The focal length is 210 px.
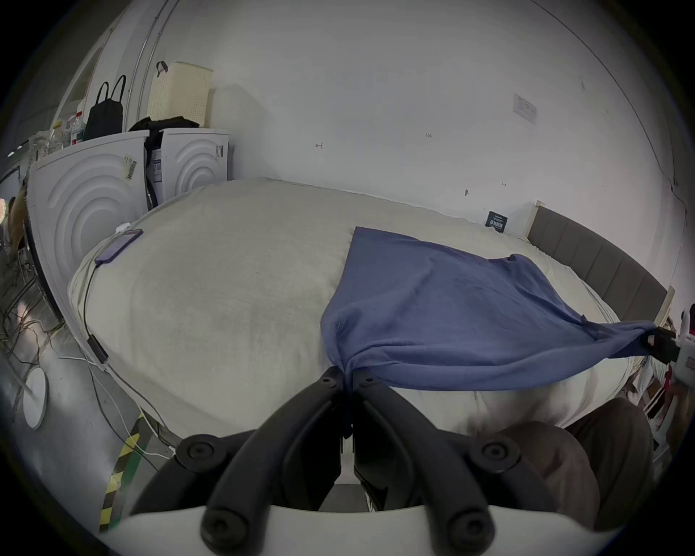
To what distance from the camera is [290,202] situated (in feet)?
2.248

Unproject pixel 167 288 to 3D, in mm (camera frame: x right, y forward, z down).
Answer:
(-281, 240, 15)

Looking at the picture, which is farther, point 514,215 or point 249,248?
point 514,215

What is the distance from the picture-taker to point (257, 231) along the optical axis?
44.3 centimetres

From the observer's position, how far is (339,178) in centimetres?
120.3

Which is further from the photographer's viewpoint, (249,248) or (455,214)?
(455,214)

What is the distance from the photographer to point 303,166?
1179 mm

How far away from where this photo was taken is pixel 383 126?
1004mm

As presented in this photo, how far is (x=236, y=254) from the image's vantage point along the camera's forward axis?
13.61 inches

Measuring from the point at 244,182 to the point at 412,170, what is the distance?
0.986 m

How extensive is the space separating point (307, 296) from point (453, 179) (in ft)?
4.238

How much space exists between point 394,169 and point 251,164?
3.162 feet

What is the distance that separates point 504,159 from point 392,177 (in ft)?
2.689

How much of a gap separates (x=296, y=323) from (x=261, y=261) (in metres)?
0.159

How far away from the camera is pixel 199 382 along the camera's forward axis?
0.153m

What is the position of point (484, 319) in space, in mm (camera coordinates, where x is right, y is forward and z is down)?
(214, 274, 64)

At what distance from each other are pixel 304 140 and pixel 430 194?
87.9cm

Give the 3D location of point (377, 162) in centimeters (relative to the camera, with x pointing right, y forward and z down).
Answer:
(18.0, 112.5, -71.5)

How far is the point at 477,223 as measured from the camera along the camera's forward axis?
1112 mm

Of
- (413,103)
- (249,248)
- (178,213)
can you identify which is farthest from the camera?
(413,103)

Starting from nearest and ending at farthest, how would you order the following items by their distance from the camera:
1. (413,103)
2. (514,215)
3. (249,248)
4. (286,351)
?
(286,351), (249,248), (413,103), (514,215)

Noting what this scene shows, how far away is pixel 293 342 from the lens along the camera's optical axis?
21.8 cm
